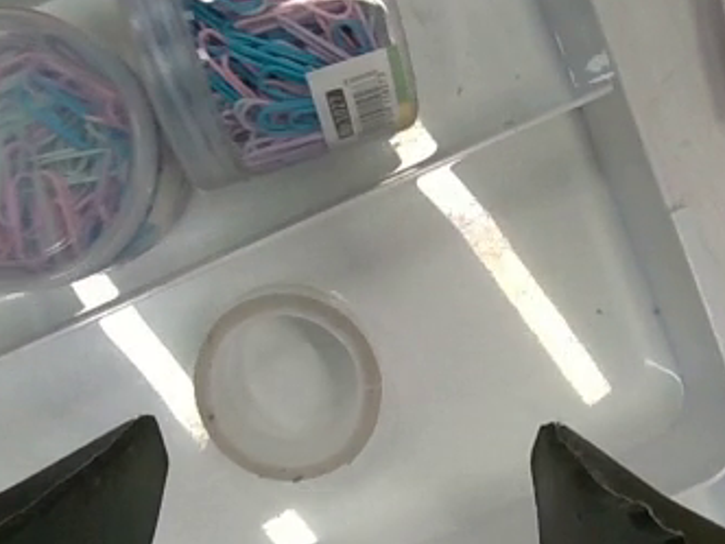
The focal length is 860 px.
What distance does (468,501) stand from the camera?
9.82 inches

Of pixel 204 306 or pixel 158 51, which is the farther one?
pixel 204 306

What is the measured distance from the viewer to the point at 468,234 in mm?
241

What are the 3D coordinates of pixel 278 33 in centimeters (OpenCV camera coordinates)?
(-1.7, -4.9, 18.4)

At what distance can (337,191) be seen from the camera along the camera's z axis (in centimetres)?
23.8

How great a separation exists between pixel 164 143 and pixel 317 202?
5.5 cm

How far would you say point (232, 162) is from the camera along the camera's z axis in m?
0.194

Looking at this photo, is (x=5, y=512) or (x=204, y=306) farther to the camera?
(x=204, y=306)

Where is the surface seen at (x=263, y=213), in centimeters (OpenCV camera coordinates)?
(-2.7, -1.6, 23.8)

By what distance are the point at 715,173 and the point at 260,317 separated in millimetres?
136

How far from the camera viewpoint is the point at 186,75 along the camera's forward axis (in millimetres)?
182

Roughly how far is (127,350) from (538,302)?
117 mm

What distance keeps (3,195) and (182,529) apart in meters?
0.111

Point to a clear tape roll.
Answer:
(289,383)

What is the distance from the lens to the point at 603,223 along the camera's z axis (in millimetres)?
242

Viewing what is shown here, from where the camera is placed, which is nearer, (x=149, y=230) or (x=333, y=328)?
(x=149, y=230)

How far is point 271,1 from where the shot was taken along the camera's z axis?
185 millimetres

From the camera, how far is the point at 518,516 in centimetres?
24.0
